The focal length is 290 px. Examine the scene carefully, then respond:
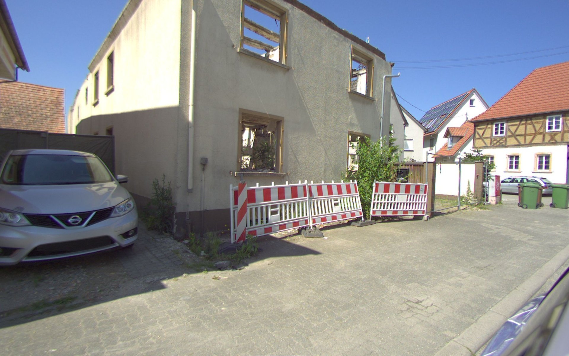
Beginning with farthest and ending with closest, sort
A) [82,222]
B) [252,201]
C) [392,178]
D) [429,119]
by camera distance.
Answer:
[429,119] > [392,178] > [252,201] > [82,222]

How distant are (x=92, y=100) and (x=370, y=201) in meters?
12.3

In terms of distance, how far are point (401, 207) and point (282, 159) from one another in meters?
5.27

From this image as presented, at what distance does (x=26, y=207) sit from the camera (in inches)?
136

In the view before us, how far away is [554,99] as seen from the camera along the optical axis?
23742 mm

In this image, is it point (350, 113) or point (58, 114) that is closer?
point (350, 113)

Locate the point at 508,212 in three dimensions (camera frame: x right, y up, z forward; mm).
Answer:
(8623, -1371, 11110)

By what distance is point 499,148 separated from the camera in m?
26.4

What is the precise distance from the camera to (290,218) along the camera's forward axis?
7.31 meters

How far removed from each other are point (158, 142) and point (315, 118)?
4071mm

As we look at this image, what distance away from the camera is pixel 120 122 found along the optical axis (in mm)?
8866

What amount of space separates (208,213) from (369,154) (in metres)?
5.91

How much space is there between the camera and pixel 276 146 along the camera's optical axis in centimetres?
740

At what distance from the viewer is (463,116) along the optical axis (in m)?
39.2

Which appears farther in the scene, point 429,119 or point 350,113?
point 429,119

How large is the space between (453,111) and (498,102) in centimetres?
1211

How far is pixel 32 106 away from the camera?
30356mm

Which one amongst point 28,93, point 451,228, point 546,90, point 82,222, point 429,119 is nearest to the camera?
point 82,222

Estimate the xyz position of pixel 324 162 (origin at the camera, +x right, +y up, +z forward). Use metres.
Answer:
(1.24, 0.33, 8.36)

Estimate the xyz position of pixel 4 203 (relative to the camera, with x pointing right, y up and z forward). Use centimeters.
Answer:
(-327, -33, 348)

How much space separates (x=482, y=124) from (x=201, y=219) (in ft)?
101

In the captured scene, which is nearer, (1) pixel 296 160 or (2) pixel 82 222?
(2) pixel 82 222

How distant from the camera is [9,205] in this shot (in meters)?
3.45
